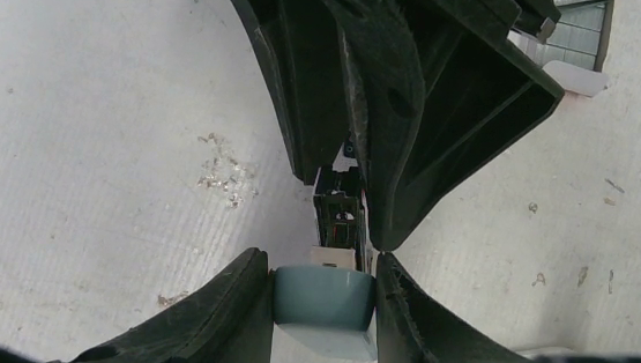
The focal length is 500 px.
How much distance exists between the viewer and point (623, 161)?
0.26m

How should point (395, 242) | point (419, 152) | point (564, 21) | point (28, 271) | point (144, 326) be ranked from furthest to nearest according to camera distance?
point (564, 21), point (28, 271), point (395, 242), point (419, 152), point (144, 326)

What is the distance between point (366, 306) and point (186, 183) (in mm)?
140

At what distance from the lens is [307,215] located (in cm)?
24.7

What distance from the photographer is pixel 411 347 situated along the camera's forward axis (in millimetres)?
76

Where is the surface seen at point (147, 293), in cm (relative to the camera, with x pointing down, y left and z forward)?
(5.3, 8.2, 23.8)

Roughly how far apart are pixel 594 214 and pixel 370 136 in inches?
6.98

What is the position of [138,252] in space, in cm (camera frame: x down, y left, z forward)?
(3.4, 8.7, 23.9)

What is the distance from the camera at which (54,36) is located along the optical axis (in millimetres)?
244

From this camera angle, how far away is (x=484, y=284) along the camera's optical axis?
0.822ft

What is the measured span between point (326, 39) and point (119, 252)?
14.4 centimetres

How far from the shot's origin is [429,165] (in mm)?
156

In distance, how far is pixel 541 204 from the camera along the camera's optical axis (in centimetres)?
25.6

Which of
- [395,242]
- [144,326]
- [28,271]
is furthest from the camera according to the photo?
[28,271]

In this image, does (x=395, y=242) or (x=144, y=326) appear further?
(x=395, y=242)

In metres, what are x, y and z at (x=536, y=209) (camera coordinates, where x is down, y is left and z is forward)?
(0.015, -0.113, 0.256)

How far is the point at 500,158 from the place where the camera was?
25.6 cm

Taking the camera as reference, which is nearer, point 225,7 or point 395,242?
point 395,242

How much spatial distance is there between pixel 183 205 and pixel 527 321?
0.18 m

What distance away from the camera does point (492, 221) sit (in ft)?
0.83

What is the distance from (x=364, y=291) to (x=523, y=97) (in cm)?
7.8

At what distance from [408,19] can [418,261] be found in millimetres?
160
